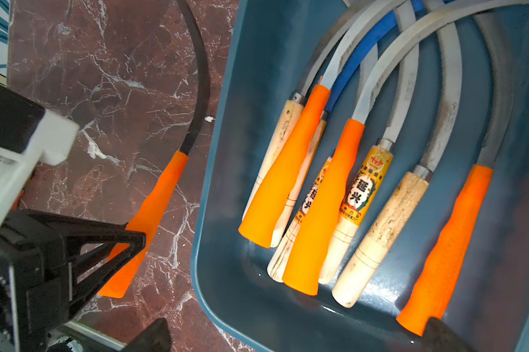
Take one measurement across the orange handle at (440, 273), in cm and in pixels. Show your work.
True size ≈ 14.4 cm
Edge pixels: (412, 331), (492, 171)
Apparent size = √((492 - 412)² + (331 - 171)²) = 179 px
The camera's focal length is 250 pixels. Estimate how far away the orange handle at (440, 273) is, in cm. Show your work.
Depth = focal length × true size / apparent size = 250 × 14.4 / 179 = 20.1 cm
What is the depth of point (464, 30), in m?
0.218
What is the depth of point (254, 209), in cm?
22.7
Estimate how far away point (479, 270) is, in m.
0.208
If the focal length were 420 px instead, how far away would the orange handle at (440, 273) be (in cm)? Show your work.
Depth = focal length × true size / apparent size = 420 × 14.4 / 179 = 33.8 cm
